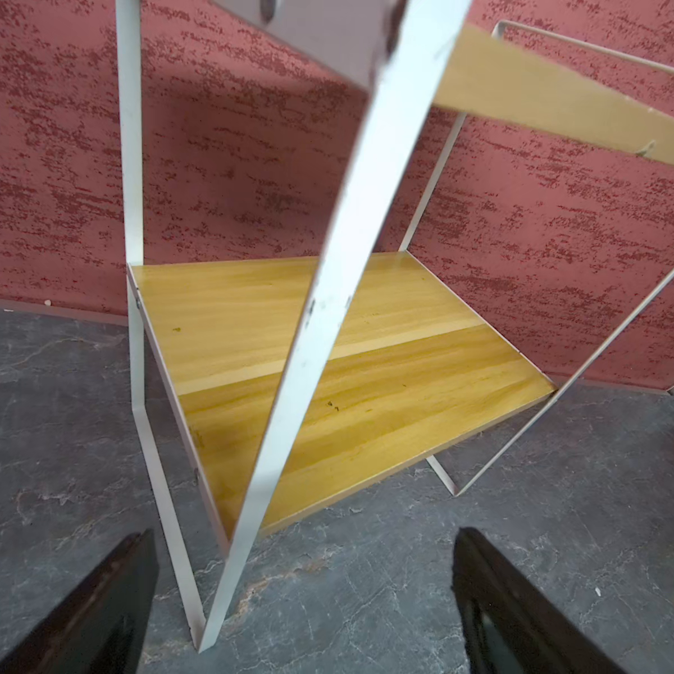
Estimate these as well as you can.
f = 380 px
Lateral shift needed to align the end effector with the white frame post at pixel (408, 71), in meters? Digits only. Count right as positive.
+0.019

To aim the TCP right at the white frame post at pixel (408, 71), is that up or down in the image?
up

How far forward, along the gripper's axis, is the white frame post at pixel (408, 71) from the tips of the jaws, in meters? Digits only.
0.019

